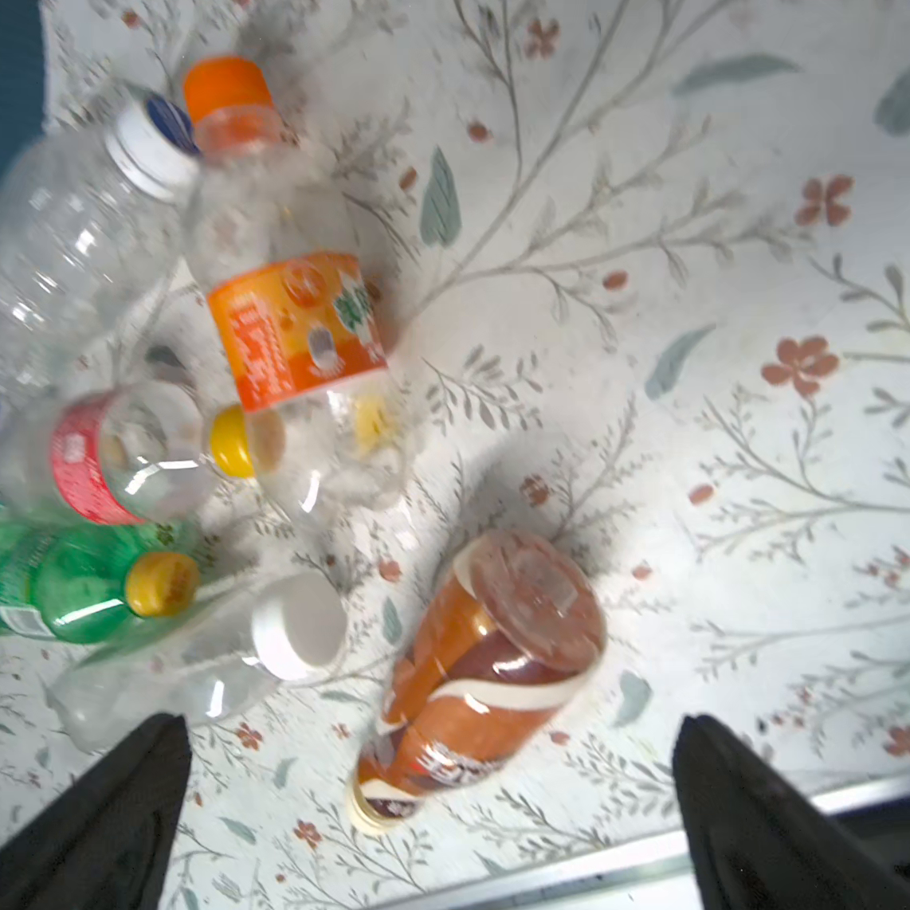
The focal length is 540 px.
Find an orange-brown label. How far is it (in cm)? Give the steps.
Location: (293, 312)
Endpoints: (225, 350), (370, 303)
Span in pixels = sqrt((370 - 225)^2 + (350 - 303)^2) = 152 px
Physical span ≈ 5.2 cm
Distance from the camera = focal length * physical span / span in pixels = 540 * 5.2 / 152 = 18.5 cm
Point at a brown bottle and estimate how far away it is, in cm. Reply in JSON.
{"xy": [505, 647], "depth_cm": 16.6}
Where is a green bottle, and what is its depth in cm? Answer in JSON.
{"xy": [49, 584], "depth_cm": 26.4}
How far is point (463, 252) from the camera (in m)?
0.207
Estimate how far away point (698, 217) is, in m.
0.175
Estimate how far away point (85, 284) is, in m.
0.223
